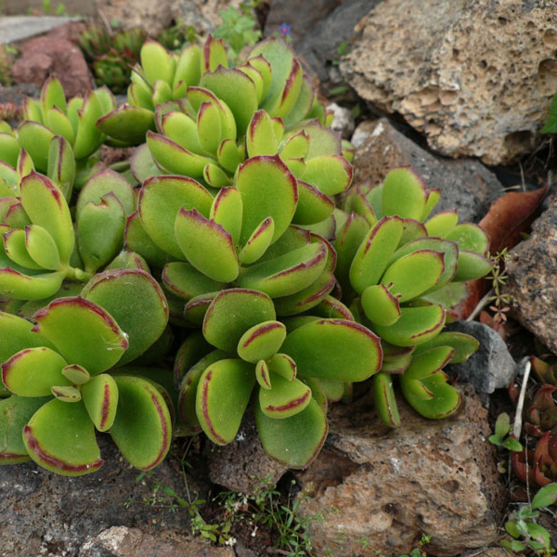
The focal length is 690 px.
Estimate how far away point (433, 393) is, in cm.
40.3
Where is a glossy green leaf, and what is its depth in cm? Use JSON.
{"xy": [334, 350], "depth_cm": 34.0}
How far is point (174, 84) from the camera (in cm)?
48.5
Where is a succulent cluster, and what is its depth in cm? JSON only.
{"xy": [195, 268], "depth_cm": 37.0}
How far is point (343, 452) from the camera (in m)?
0.39
